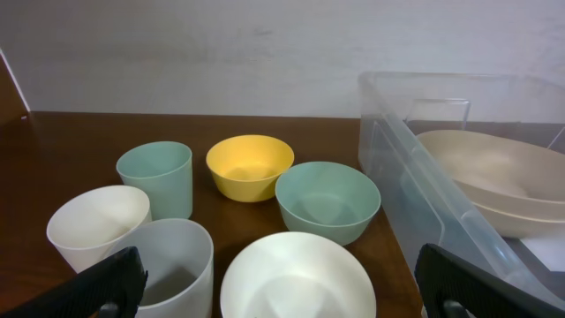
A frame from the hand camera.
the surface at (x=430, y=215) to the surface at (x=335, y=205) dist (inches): 5.9
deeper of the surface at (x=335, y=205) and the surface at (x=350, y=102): surface at (x=350, y=102)
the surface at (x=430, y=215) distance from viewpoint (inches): 9.4
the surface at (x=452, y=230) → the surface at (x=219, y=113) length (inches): 20.5
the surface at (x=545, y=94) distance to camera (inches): 16.3
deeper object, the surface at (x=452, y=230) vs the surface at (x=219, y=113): surface at (x=219, y=113)
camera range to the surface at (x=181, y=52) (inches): 22.2
